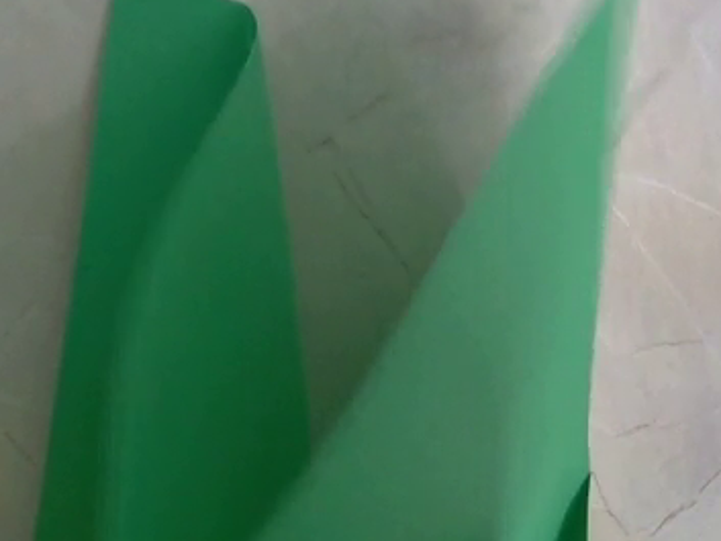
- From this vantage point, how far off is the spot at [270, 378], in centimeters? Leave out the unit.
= 10.3
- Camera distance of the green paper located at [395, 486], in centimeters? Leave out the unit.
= 9.2
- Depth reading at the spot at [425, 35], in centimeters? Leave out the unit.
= 11.2
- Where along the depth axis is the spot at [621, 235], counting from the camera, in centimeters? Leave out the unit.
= 14.7
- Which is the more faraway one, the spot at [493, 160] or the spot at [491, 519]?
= spot at [493, 160]
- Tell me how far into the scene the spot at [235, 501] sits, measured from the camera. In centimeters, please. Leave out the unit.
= 10.0
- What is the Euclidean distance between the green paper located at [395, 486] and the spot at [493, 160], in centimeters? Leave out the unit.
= 5.5
